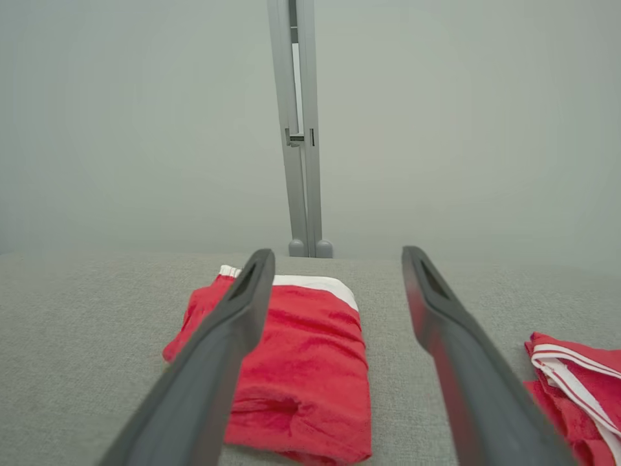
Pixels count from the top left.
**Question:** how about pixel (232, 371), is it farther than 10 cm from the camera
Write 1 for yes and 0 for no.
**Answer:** 0

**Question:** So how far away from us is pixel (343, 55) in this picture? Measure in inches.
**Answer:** Around 23.1 in

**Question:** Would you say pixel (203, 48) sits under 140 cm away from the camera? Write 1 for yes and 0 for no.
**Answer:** 1

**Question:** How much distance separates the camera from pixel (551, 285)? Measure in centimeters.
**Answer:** Around 39.1 cm

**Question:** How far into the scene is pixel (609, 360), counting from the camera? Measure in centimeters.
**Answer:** Around 24.9 cm

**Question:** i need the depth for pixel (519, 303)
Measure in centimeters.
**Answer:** Around 35.6 cm

